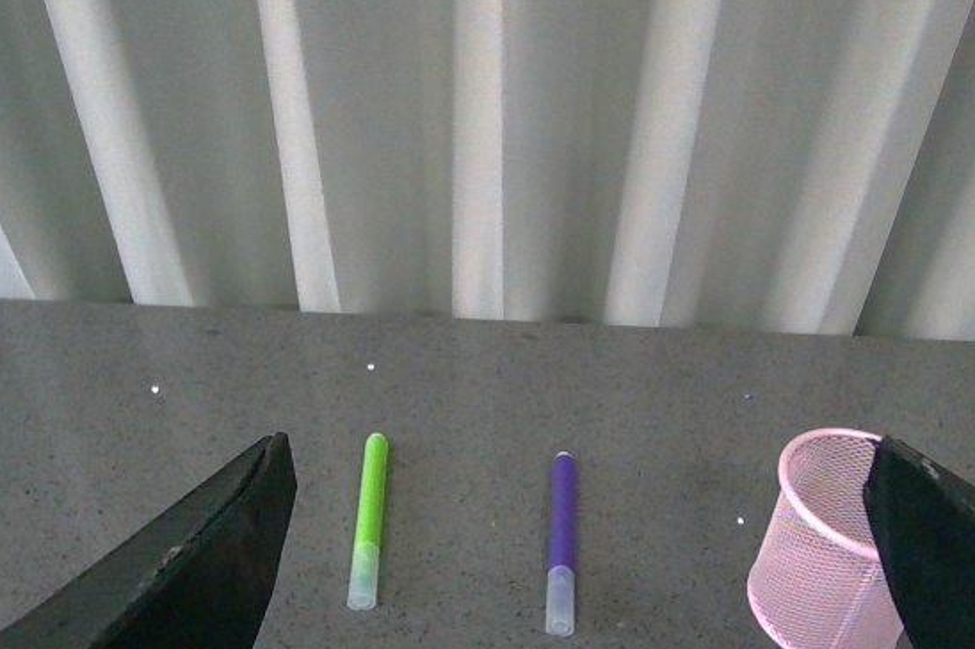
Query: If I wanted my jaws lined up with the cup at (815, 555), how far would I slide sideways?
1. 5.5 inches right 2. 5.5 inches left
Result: 1
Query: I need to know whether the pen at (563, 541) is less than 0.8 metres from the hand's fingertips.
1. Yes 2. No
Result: 1
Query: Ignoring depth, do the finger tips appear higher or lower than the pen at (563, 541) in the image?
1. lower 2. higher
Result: 2
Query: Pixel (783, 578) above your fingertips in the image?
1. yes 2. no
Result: 2
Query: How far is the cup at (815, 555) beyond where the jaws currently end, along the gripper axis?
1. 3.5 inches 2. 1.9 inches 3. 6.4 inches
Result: 3
